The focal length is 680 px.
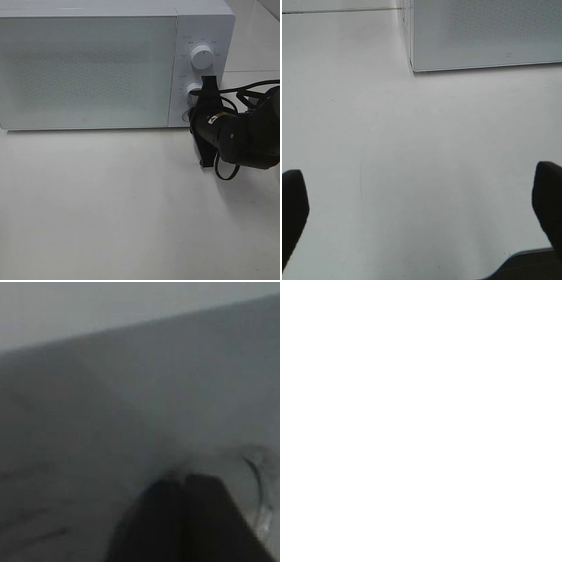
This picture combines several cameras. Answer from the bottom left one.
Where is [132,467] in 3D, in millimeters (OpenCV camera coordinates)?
(-1, 7, 112)

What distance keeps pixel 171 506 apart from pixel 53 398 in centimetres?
2.4

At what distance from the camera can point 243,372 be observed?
4.52 inches

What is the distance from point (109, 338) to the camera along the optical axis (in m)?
0.100

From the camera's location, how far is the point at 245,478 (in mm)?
126

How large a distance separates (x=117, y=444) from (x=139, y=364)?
1.4 cm

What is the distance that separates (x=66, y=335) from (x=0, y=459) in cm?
2.0

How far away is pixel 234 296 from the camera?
0.359ft

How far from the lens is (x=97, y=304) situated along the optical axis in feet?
0.344

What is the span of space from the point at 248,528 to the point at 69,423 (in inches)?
1.19

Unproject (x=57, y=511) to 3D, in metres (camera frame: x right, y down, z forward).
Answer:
(-0.013, 0.014, 0.109)

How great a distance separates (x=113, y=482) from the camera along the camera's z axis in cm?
11.2

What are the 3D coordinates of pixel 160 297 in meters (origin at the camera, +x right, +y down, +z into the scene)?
(0.003, -0.020, 0.108)

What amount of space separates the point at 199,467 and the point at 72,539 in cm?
2.5

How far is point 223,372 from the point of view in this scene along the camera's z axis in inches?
4.43

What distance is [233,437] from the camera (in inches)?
4.73

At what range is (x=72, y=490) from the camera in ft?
0.356

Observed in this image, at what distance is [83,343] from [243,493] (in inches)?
1.87
